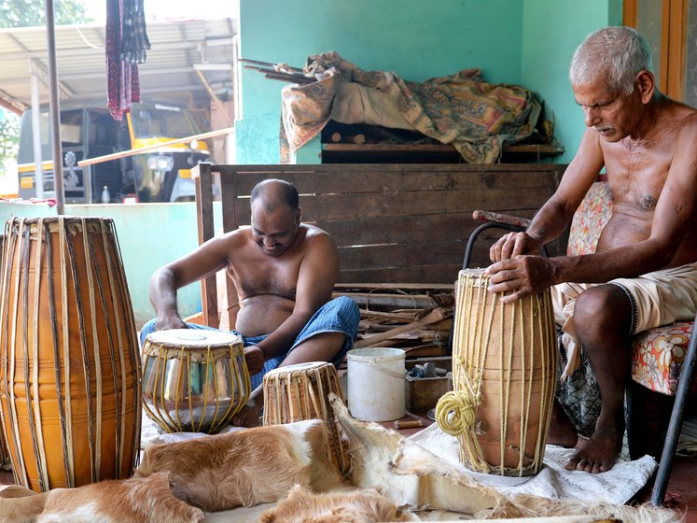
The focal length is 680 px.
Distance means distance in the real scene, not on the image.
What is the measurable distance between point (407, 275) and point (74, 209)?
452cm

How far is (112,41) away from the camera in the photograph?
217 inches

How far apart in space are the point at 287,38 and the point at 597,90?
12.3ft

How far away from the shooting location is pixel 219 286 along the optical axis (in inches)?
218

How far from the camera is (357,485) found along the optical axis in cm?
211

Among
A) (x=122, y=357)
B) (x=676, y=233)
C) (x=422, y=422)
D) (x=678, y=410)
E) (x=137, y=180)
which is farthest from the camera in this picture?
(x=137, y=180)

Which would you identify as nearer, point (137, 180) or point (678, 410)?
point (678, 410)

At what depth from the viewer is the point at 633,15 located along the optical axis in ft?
14.7

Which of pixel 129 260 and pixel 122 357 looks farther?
pixel 129 260

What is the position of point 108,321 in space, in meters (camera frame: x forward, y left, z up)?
(1.61, 0.56, -0.14)

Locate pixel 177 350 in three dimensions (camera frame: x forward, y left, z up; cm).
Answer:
(239, 60, -31)

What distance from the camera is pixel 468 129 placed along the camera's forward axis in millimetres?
5253

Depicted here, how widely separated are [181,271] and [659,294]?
2359mm

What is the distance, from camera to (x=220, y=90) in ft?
38.7

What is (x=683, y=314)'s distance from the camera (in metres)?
2.43

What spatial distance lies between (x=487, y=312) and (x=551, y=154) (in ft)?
11.7

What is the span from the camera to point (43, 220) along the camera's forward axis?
1561mm

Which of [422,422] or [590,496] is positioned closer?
[590,496]

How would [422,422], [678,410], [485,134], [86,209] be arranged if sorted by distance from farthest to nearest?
[86,209], [485,134], [422,422], [678,410]

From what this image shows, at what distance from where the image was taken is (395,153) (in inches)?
217

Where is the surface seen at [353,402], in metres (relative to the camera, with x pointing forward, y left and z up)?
(3.21, -0.02, -0.67)

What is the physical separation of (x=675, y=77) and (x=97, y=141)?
27.4 feet

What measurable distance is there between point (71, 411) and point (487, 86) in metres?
4.83
